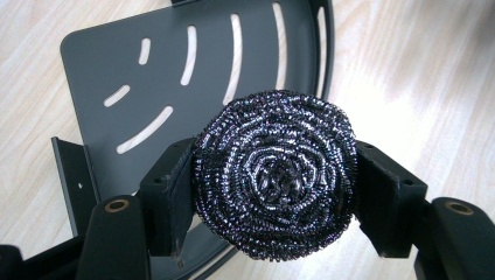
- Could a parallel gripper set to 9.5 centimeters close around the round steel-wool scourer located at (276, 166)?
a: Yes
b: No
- a
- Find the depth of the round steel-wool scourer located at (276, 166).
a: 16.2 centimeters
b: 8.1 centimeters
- b
